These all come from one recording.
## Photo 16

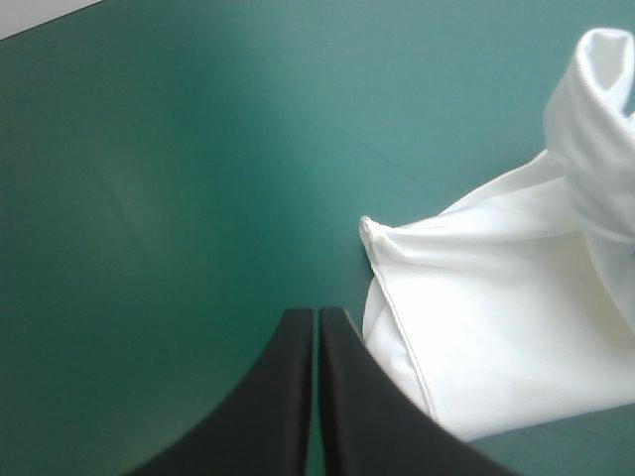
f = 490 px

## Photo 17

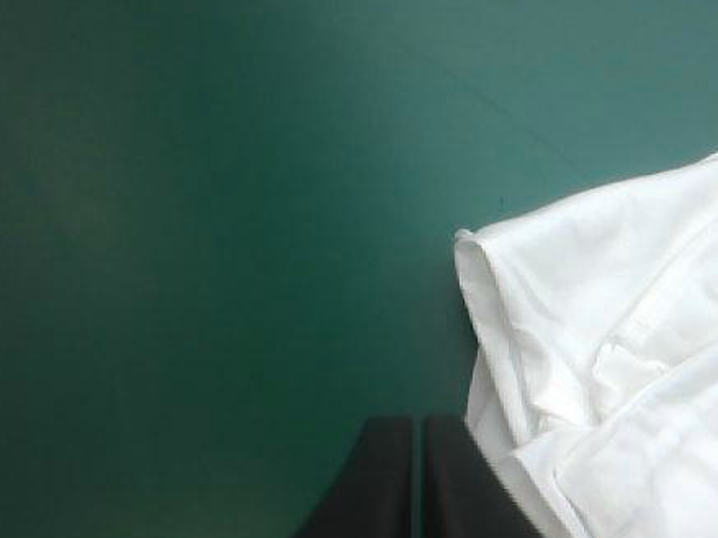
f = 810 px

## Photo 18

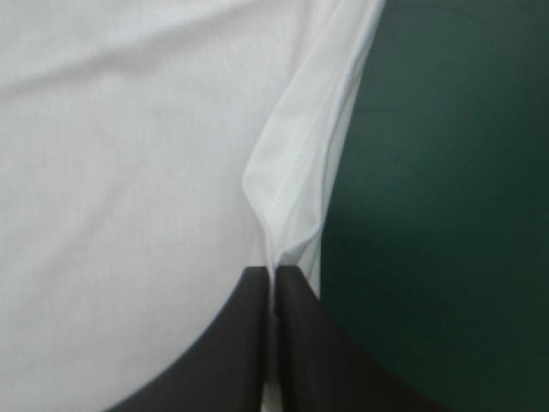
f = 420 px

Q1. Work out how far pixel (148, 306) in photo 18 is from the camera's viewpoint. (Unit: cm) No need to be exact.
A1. Pixel (148, 306) in photo 18 sits about 17 cm away.

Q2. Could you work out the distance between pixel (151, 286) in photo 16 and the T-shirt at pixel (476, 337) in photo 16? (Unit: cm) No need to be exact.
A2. Somewhere around 26 cm.

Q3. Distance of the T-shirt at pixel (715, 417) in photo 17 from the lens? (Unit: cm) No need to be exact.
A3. 30 cm.

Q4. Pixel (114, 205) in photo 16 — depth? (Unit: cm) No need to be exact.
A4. Maybe 43 cm.

